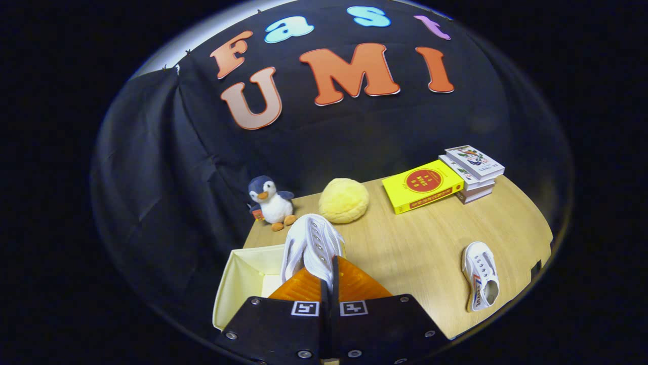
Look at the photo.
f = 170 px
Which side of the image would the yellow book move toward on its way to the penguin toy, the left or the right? left
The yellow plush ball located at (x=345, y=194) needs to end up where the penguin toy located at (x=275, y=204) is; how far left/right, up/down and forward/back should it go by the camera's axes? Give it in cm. left: 23.6, down: 4.5 and forward: 8.2
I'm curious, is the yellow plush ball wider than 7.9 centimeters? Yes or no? yes
